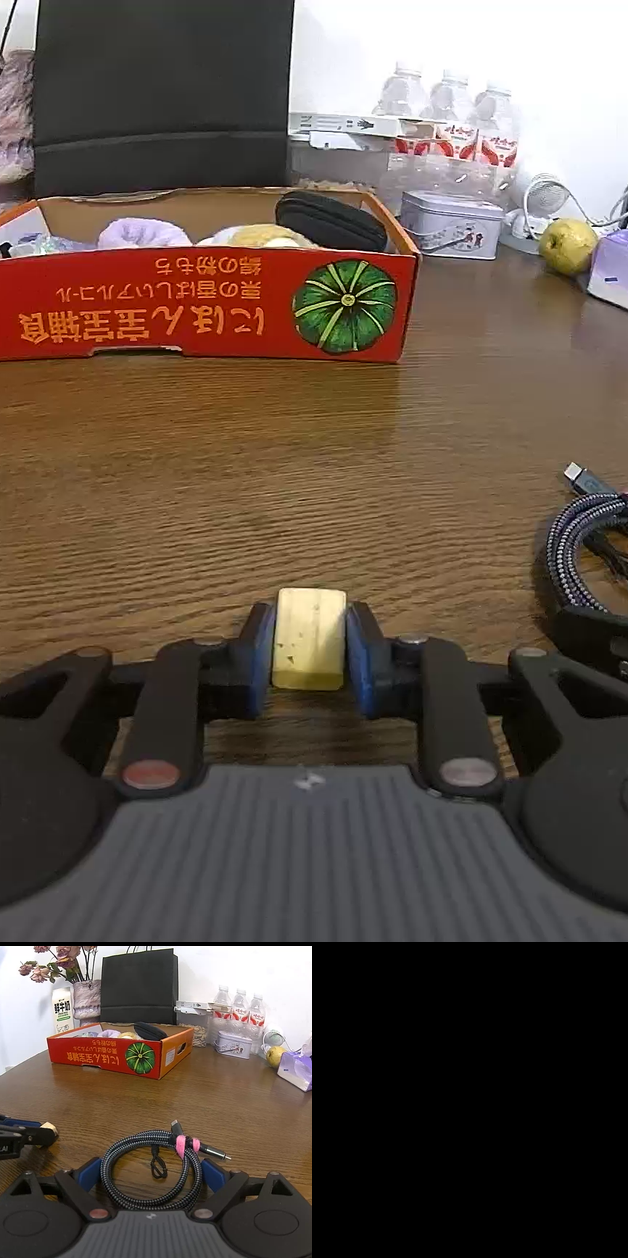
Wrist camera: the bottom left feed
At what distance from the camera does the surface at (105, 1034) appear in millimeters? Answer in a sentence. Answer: I'd say 414 mm.
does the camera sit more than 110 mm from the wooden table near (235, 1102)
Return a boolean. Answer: True
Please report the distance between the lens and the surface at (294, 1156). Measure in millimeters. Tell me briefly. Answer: 164 mm.
